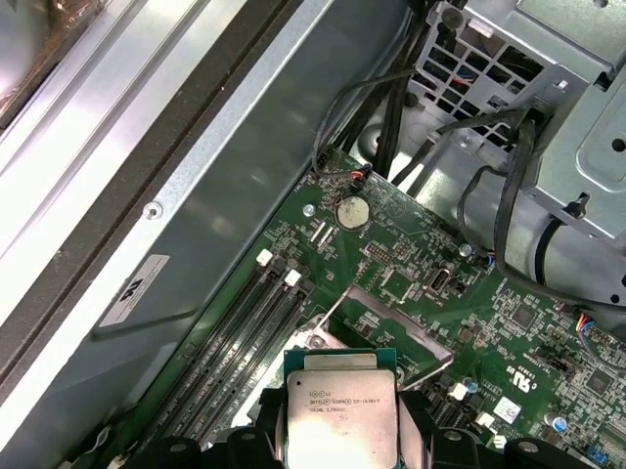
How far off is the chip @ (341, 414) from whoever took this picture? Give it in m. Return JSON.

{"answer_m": 0.144}

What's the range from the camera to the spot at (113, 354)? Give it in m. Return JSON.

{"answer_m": 0.150}

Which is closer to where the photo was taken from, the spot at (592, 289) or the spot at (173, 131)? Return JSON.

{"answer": "spot at (173, 131)"}

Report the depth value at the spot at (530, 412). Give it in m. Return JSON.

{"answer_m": 0.231}

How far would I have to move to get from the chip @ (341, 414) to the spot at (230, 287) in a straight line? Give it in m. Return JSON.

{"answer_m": 0.122}

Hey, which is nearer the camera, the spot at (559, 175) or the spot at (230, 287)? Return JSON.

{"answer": "spot at (559, 175)"}

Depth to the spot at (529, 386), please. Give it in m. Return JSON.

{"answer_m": 0.232}

